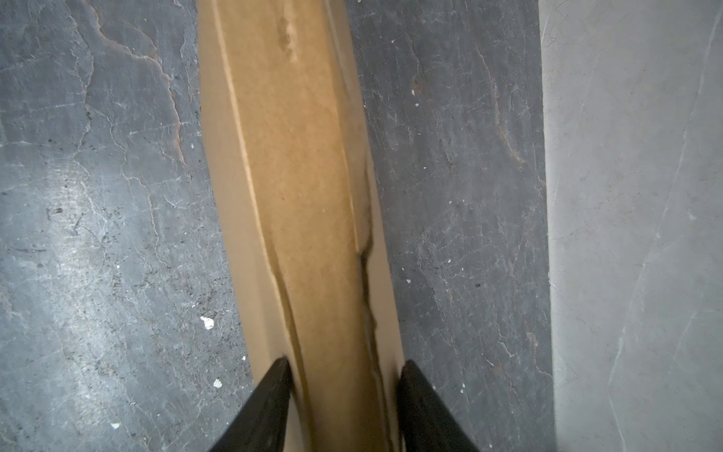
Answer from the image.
The sideways and vertical offset from the gripper's axis to the cardboard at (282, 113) is 2 cm left and 8 cm up.
